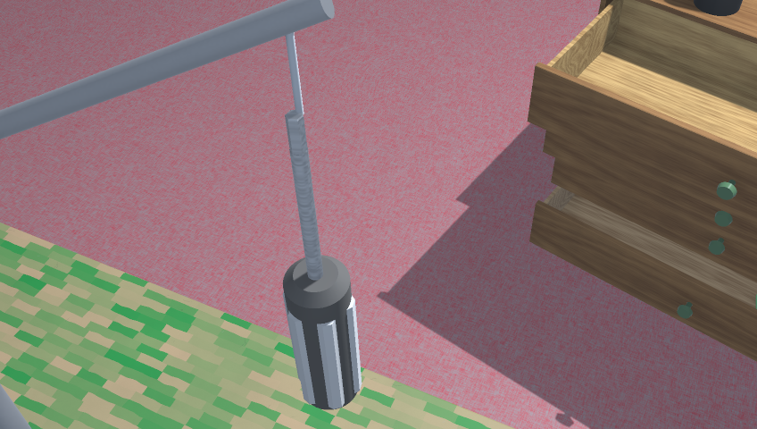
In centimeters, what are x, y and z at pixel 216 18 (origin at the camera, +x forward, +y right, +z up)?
(257.9, -50.9, 61.5)

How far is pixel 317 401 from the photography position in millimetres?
250

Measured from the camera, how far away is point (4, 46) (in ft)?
8.237

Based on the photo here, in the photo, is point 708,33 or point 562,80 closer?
point 562,80

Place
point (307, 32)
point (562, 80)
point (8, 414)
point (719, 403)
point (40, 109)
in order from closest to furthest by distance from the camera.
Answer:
point (40, 109), point (8, 414), point (562, 80), point (719, 403), point (307, 32)

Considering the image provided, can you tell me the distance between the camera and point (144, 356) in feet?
2.302

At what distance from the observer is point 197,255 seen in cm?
192.7

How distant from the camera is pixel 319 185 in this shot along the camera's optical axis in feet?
6.794

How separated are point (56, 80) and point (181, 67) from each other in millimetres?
2420

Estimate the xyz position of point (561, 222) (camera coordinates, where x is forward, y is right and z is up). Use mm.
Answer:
(1636, 365, -15)

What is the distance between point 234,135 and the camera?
2.207 metres

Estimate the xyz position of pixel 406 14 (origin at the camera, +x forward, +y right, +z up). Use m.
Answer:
(2.564, 0.088, 0.623)

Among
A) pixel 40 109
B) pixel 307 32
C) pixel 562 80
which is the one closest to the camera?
pixel 40 109

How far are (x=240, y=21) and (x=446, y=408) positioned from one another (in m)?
0.542

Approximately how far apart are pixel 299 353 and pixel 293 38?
0.101 meters

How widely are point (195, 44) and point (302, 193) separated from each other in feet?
0.144

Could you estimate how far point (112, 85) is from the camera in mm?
173

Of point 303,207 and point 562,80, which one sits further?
point 562,80

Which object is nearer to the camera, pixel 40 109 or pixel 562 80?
pixel 40 109

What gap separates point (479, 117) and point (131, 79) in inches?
82.51

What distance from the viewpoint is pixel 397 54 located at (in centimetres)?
242.9

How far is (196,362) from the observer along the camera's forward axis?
696mm
